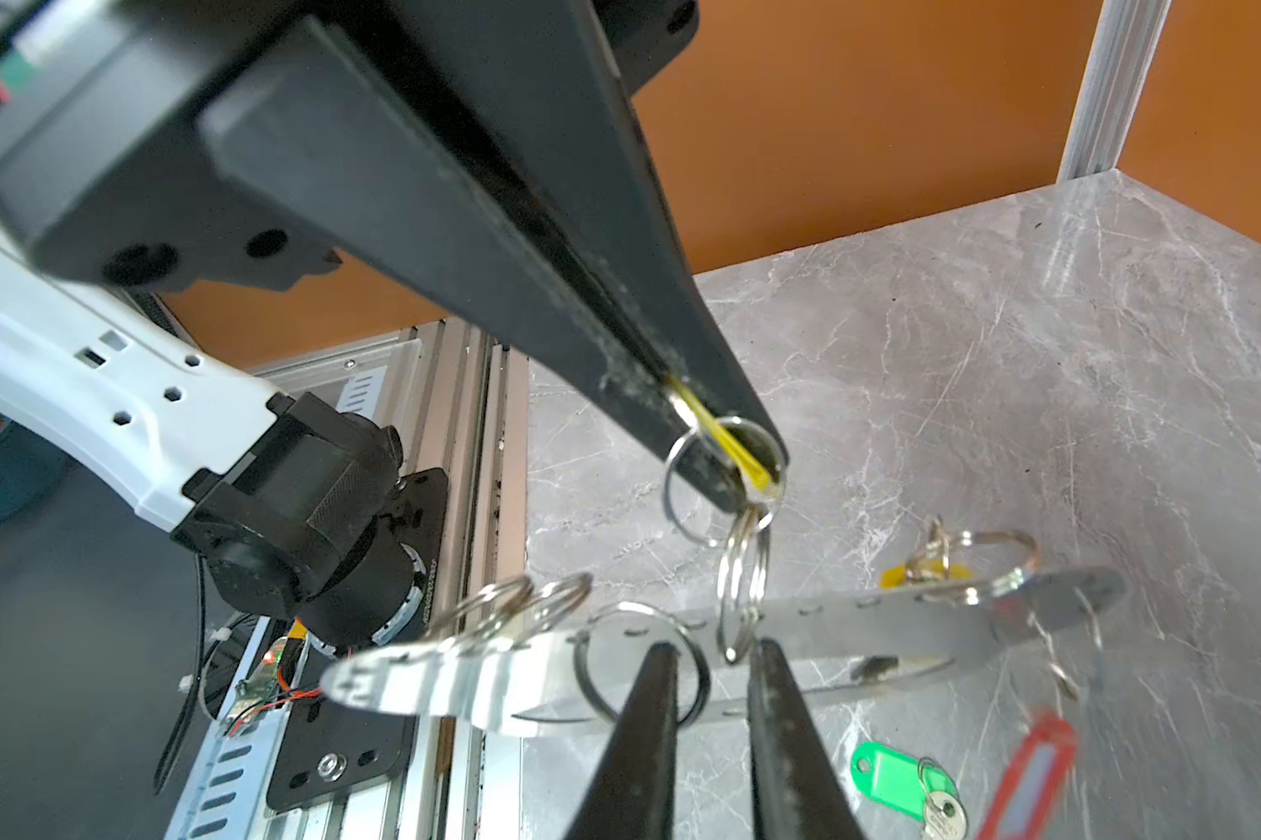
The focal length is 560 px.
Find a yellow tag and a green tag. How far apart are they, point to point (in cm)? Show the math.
Yellow tag: pixel (716, 431), depth ≈ 7.9 cm
Green tag: pixel (883, 771), depth ≈ 27.3 cm
Offset across the image ≈ 20.1 cm
Depth offset = 27.3 − 7.9 = 19.4 cm
Total distance = √(offset across the image² + depth offset²) = √(20.1² + 19.4²) = 27.9 cm
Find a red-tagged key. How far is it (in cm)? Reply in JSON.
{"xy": [1040, 768], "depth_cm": 26.5}
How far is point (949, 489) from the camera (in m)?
0.382
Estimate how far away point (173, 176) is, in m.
0.067
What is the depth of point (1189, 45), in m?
0.557
